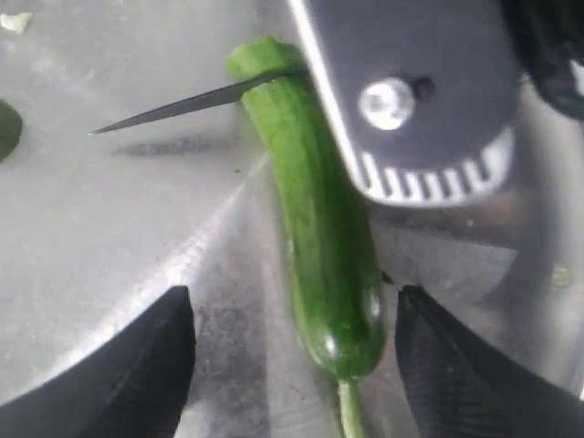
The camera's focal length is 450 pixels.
Lining the jaws up with the knife at (x=196, y=102) requires a translation of 36 millimetres left and 47 millimetres up.
The side-to-side move that centers the gripper on the vegetable at (x=319, y=237) is 6 millimetres right.
The fingertips would come level with the knife at (x=196, y=102) after a forward move of 65 millimetres.
The z-distance from the camera to the vegetable at (x=319, y=237) is 122 millimetres.
